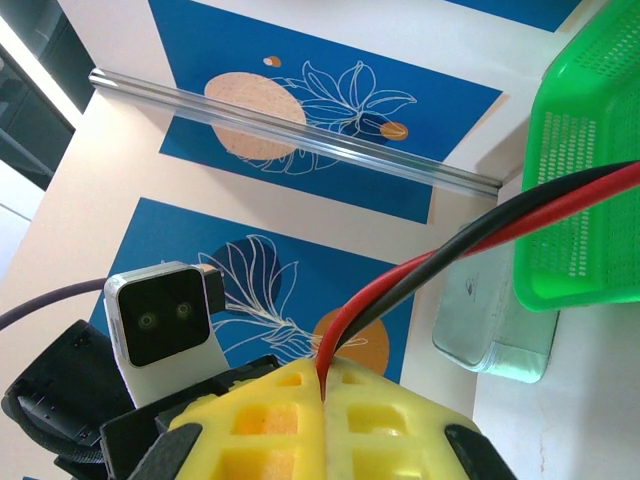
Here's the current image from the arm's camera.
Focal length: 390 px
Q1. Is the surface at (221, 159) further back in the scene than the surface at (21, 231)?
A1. No

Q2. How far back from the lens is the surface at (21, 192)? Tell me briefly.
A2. Looks like 218.6 cm.

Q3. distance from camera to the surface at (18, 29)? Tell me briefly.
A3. 212.4 cm, roughly.

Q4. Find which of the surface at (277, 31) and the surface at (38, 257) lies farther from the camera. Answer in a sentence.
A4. The more distant is the surface at (38, 257).

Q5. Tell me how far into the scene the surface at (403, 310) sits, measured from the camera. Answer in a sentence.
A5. It's roughly 81.7 cm from the lens.

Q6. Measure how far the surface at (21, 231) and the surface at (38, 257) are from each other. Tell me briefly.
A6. Best guess: 182.6 cm.

